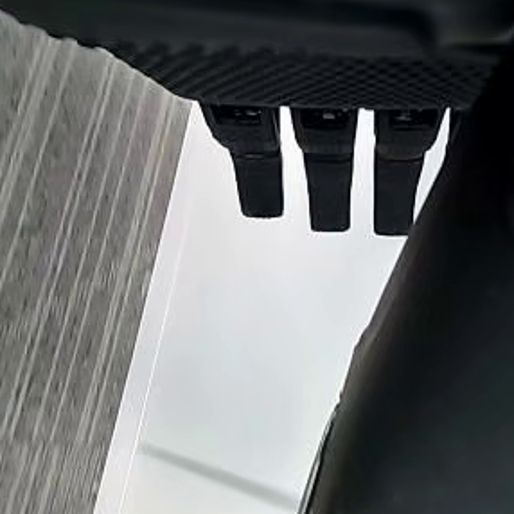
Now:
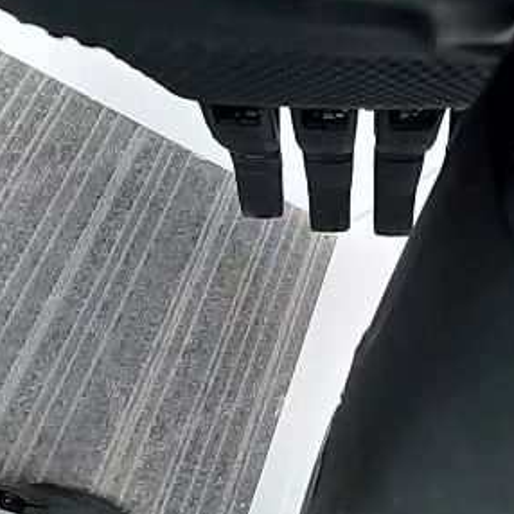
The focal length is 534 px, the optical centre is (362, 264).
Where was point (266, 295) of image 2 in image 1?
[115, 166]
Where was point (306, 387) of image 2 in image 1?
[169, 258]
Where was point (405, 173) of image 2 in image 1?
on the gripper
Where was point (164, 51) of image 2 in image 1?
on the gripper
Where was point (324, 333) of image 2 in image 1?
[183, 201]
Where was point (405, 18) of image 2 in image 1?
on the gripper
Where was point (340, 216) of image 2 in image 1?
on the gripper
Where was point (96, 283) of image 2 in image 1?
out of view
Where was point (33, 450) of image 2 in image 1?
out of view
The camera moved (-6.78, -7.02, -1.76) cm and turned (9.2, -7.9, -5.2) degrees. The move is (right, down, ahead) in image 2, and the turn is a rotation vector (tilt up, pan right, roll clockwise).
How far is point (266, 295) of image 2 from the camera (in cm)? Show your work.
In image 1: (115, 166)
Lens distortion: small
Corrected for the turn = (115, 166) rotated by (-9.2, 7.9, 5.2) degrees = (208, 238)
Shift in x = 208 - 266 = -58 px
Pixels from centre = 208 - 362 = -154 px
Depth = (focal length × move right - pixels from centre × move ahead) / shift = (534 × (-6.78) - (-154) × (-1.76)) / (-58) = (-3620.52 - 271.04) / (-58) = -3891.56 / (-58) = 67.1 cm
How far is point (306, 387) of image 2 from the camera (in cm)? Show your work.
In image 1: (169, 258)
Lens distortion: small
Corrected for the turn = (169, 258) rotated by (-9.2, 7.9, 5.2) degrees = (245, 329)
Shift in x = 245 - 306 = -61 px
Pixels from centre = 245 - 362 = -117 px
Depth = (focal length × move right - pixels from centre × move ahead) / shift = (534 × (-6.78) - (-117) × (-1.76)) / (-61) = (-3620.52 - 205.92) / (-61) = -3826.44 / (-61) = 62.7 cm
